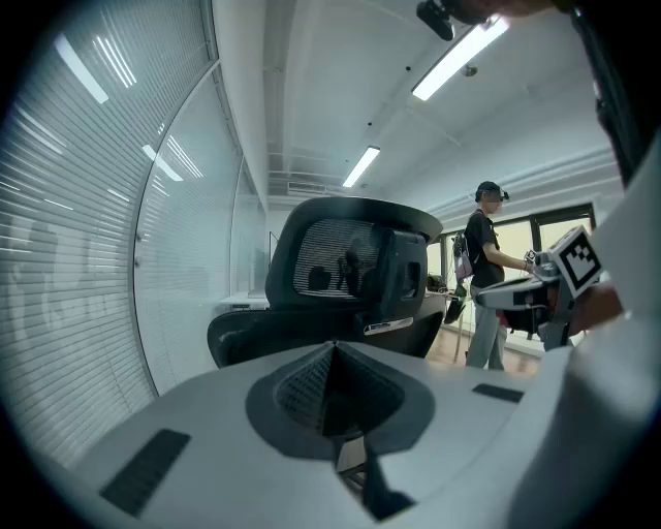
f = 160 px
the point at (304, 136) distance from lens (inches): 98.3
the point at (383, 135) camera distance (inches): 89.6
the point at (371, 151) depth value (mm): 2094
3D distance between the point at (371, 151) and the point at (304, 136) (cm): 140.1
